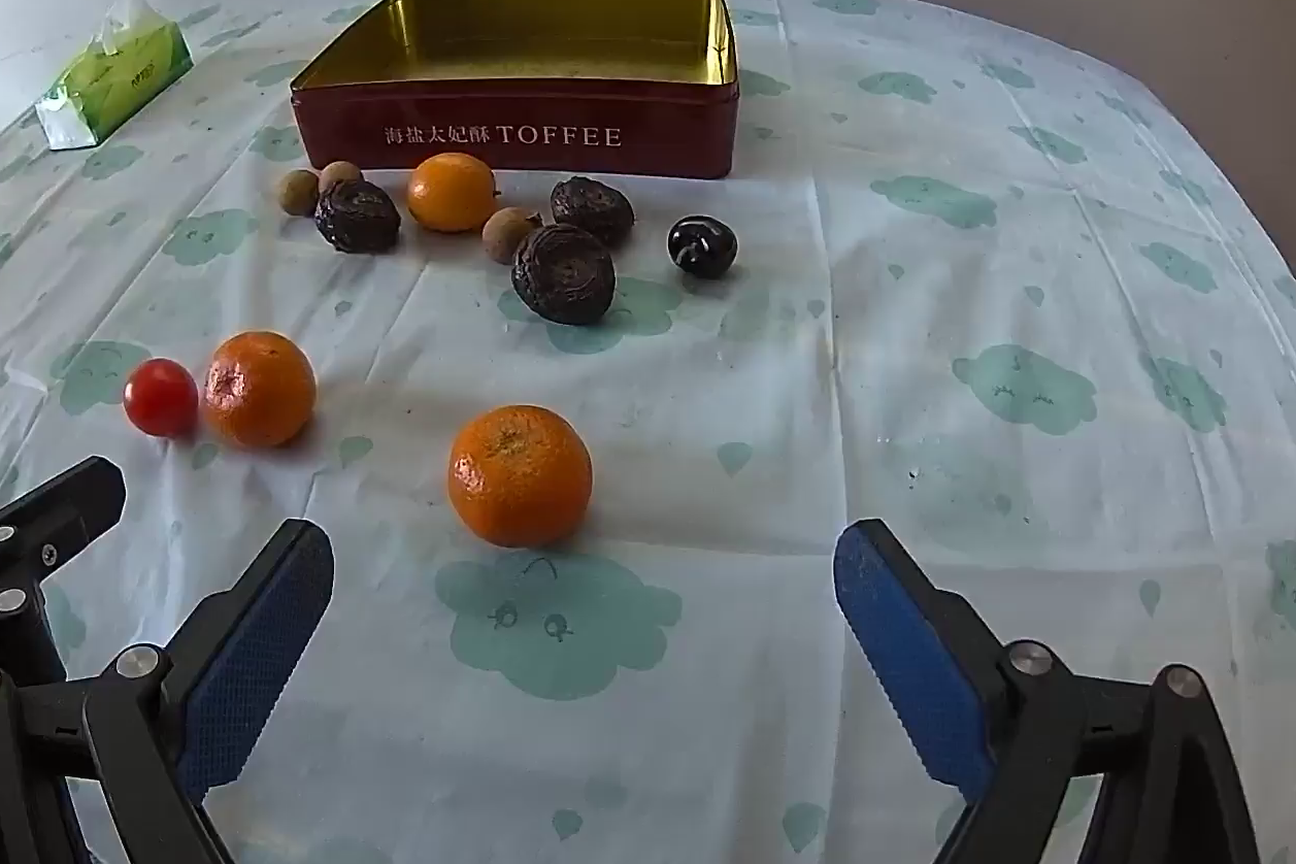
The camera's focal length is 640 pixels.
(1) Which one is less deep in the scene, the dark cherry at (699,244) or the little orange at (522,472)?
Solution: I'd say the little orange.
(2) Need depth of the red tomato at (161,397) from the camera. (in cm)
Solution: 19.8 cm from the camera.
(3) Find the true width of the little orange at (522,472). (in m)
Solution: I'd estimate 0.041 m.
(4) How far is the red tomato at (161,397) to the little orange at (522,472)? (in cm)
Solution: The distance is about 14.5 cm.
